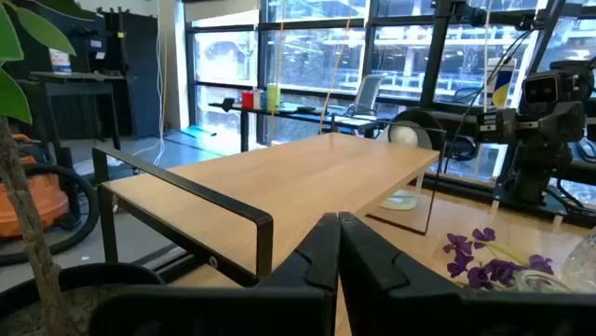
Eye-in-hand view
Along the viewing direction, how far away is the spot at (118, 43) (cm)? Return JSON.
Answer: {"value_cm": 289.5}
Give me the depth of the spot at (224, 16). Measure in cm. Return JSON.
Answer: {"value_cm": 428.5}
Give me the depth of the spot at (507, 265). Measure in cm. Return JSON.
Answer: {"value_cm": 34.2}
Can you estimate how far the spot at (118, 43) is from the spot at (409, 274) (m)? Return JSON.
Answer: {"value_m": 3.579}
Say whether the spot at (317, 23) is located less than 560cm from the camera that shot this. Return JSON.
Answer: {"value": true}
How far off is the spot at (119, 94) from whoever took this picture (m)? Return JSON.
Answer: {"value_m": 3.221}
